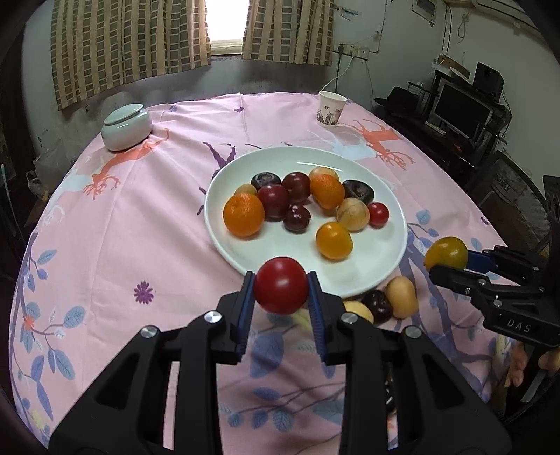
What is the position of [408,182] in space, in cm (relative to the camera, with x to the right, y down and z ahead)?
(24.7, -7.7, 35.6)

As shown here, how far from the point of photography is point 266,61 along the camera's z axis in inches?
35.63

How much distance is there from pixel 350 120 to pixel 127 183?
0.56 metres

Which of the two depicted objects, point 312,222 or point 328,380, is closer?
point 328,380

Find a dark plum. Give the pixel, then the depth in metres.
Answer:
(377, 305), 0.177 metres

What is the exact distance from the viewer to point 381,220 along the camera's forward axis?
25.6cm

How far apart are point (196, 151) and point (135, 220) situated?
186 millimetres

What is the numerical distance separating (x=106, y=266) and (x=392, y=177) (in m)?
0.48

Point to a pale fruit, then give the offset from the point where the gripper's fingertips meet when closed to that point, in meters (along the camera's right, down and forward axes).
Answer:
(402, 297), offset (0.117, 0.037, 0.043)

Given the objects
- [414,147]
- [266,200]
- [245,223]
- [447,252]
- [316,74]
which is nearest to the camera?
[447,252]

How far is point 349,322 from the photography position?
0.232 ft

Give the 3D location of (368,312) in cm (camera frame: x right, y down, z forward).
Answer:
(7.8, 7.9, 16.6)

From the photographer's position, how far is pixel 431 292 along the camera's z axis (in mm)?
211

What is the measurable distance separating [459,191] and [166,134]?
699mm

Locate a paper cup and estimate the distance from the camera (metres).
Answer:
[331,108], 0.452 metres

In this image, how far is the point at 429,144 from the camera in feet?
2.88

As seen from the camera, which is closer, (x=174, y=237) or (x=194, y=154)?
(x=174, y=237)

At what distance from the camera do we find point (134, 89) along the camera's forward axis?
77.4 cm

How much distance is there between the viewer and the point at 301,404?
133 millimetres

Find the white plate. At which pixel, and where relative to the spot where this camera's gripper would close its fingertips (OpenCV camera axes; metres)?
[371, 266], offset (0.104, 0.015, 0.095)

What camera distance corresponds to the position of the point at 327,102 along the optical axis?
445mm

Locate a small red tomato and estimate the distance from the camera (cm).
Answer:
[378, 214], 25.5 cm

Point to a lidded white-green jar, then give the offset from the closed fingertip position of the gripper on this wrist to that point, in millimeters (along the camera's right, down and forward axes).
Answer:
(126, 126), offset (-344, -249, 227)
